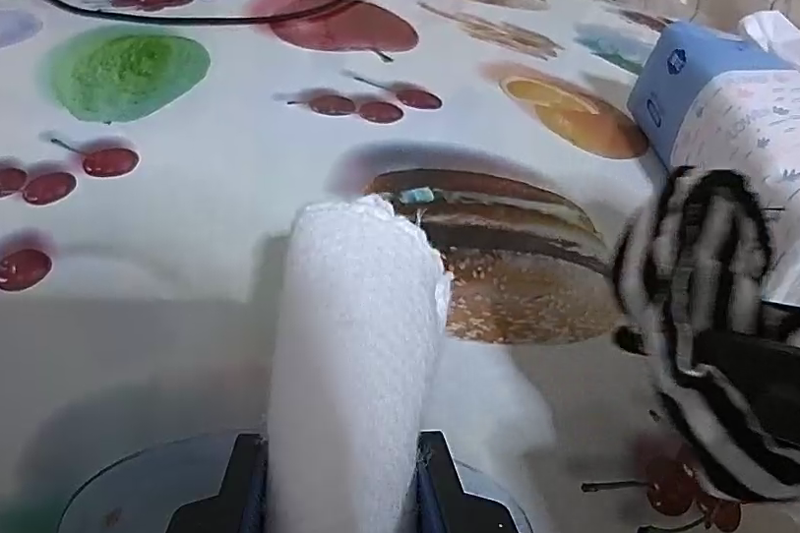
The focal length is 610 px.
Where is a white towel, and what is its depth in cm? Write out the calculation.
Location: (366, 289)
Endpoints: (268, 423), (418, 430)
Size in pixels = sqrt((418 - 268)**2 + (430 - 423)**2) = 150 px
Actual size ~ 2.8 cm
Depth = focal length * actual size / size in pixels = 610 * 2.8 / 150 = 11.4 cm
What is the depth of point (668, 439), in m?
0.155
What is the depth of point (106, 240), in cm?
18.2
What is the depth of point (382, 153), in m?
0.229
